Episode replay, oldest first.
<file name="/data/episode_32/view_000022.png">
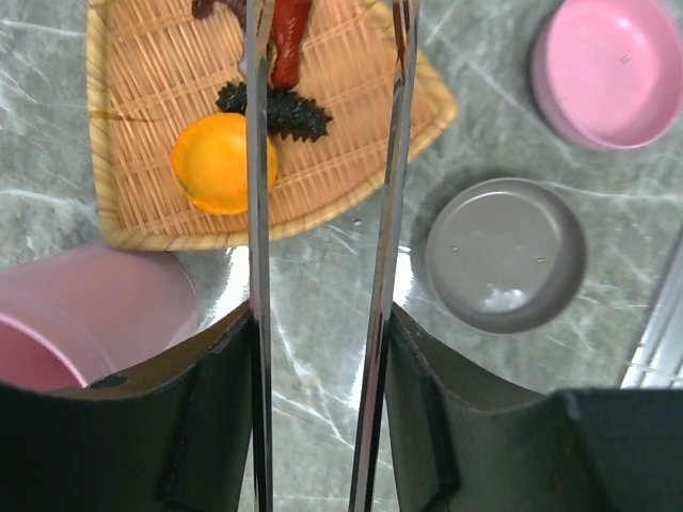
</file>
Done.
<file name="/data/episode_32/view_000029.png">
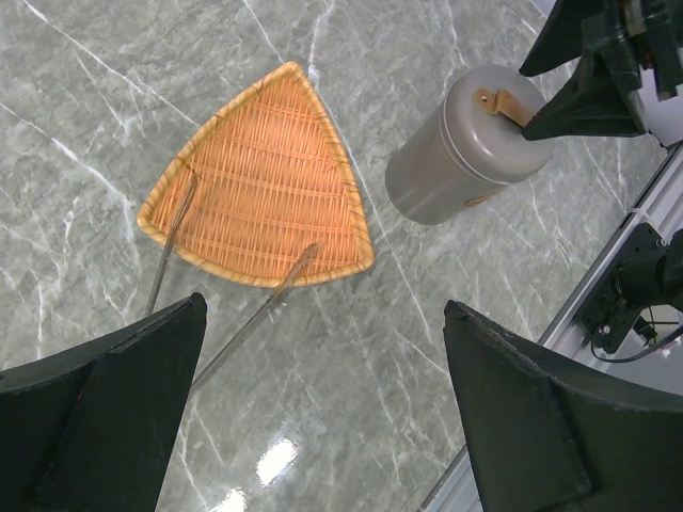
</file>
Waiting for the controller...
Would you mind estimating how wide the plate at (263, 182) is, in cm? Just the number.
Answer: 20.2
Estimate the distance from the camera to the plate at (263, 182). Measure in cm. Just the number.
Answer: 45.5
